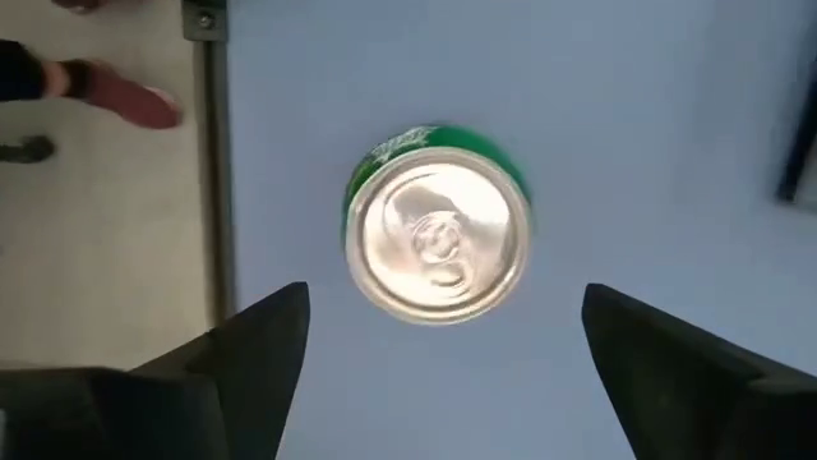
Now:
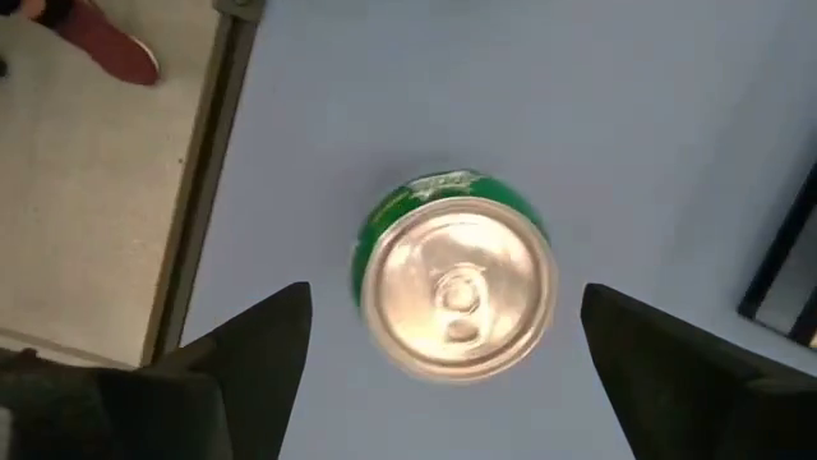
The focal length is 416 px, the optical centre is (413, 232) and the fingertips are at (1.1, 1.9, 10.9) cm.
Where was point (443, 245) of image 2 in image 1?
[413, 198]
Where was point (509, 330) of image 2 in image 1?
[492, 269]
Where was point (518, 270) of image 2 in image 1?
[491, 209]
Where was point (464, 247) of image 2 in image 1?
[433, 196]
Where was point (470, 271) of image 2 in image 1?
[443, 217]
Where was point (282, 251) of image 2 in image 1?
[302, 245]
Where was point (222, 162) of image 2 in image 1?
[230, 173]
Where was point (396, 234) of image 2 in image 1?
[367, 195]
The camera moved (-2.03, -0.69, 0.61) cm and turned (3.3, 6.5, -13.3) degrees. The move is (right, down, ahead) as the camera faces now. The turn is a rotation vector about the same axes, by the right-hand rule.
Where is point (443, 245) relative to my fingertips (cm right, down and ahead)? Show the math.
Match in image 1: (413, 198)
Lens distortion: small
Corrected for the turn = (413, 198) rotated by (-3.3, -6.5, 13.3) degrees = (371, 217)
Shift in x = 371 − 443 = -72 px
Pixels from centre = 371 − 413 = -42 px
Depth = (focal length × move right − pixels from centre × move ahead) ÷ shift = (416 × (-2.03) − (-42) × 0.61) ÷ (-72) = (-844.48 − (-25.62)) ÷ (-72) = -818.86 ÷ (-72) = 11.4 cm
Right of the camera = (x − centre x) × depth ÷ focal length = (443 − 413) × 11.4 ÷ 416 = 0.8 cm
Down from the camera = (y − centre y) × depth ÷ focal length = (245 − 232) × 11.4 ÷ 416 = 0.4 cm
From the fingertips = (right, down, depth) − fingertips = (0.8, 0.4, 11.4) − (1.1, 1.9, 10.9) = (-0.3, -1.5, 0.5) cm
Between the fingers? maybe
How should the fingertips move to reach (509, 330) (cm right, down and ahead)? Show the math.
Match in image 1: (492, 269)
Lens distortion: small
Corrected for the turn = (492, 269) rotated by (-3.3, -6.5, 13.3) degrees = (431, 304)
Shift in x = 431 − 509 = -78 px
Pixels from centre = 431 − 413 = 18 px
Depth = (focal length × move right − pixels from centre × move ahead) ÷ shift = (416 × (-2.03) − 18 × 0.61) ÷ (-78) = (-844.48 − 10.98) ÷ (-78) = -855.46 ÷ (-78) = 11.0 cm
Right of the camera = (x − centre x) × depth ÷ focal length = (509 − 413) × 11.0 ÷ 416 = 2.5 cm
Down from the camera = (y − centre y) × depth ÷ focal length = (330 − 232) × 11.0 ÷ 416 = 2.6 cm
From the fingertips = (right, down, depth) − fingertips = (2.5, 2.6, 11.0) − (1.1, 1.9, 10.9) = (1.4, 0.7, 0.1) cm
Between the fingers? yes
